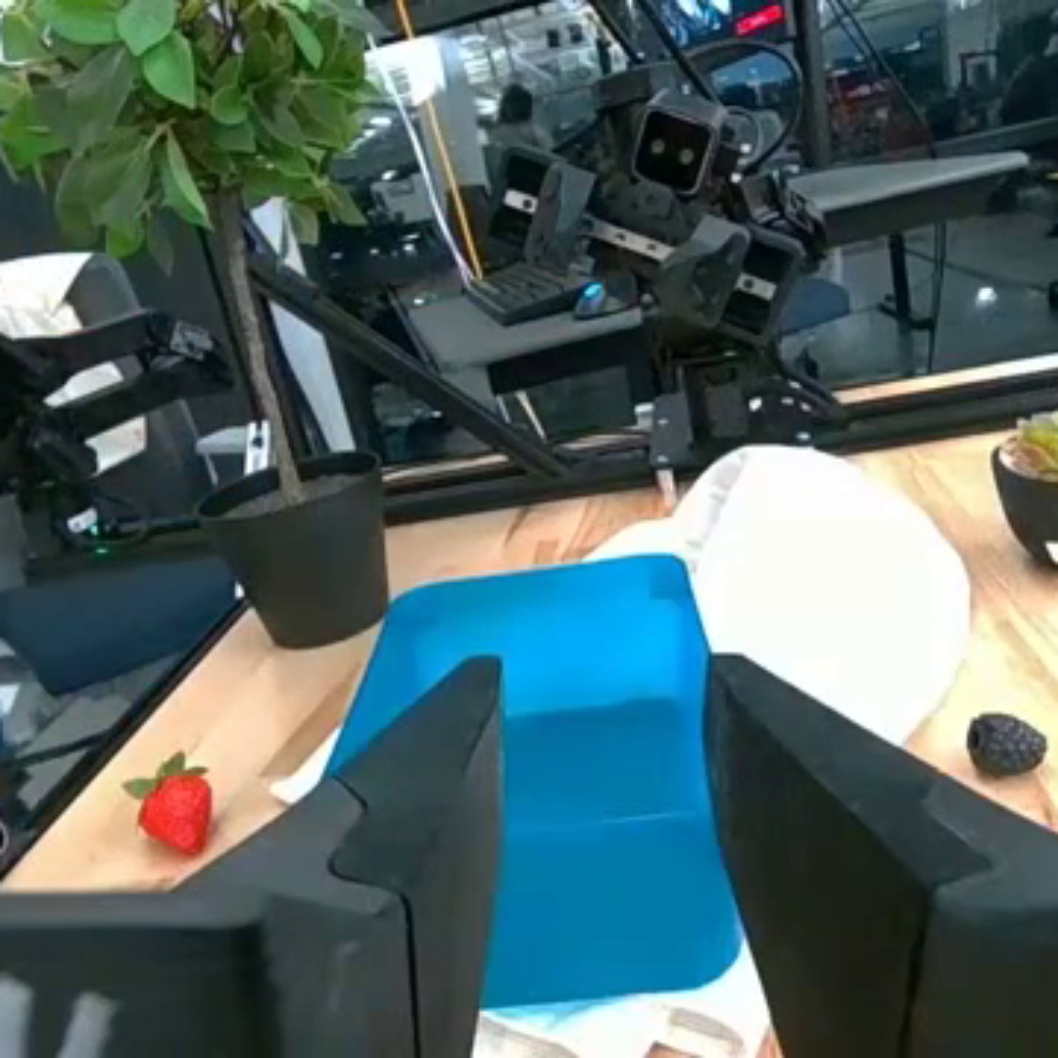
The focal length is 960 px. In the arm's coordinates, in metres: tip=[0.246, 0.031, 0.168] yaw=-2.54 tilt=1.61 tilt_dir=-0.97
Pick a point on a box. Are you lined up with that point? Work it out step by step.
Box: pixel (553, 780)
Where the gripper would land, going straight down: below the image
Error right in the image: about -0.033 m
Error up in the image: about 0.238 m
Image right, in the arm's axes = (cos(yaw), sin(yaw)) = (cos(-2.54), sin(-2.54)) = (-0.824, -0.566)
Image up, in the arm's axes = (-sin(yaw), cos(yaw)) = (0.566, -0.824)
Move = error right * image right + error up * image up = -0.033 * (-0.824, -0.566) + 0.238 * (0.566, -0.824) = (0.162, -0.177) m
Goal = tip + move = (0.246, 0.031) + (0.162, -0.177) = (0.408, -0.146) m
Distance to move = sqrt(0.162^2 + (-0.177)^2) = 0.240 m
Lined up (within 0.02 m)? 0.240 >= 0.02, so no
